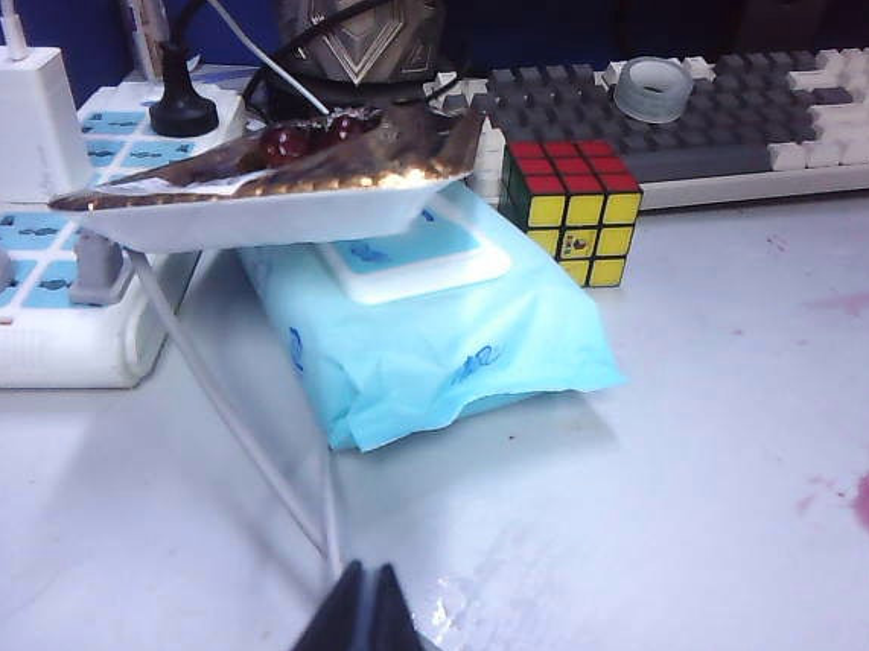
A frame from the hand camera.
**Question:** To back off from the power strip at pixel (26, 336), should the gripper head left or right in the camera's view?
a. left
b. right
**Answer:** b.

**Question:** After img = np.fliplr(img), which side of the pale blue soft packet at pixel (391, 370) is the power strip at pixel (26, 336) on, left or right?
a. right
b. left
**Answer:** a.

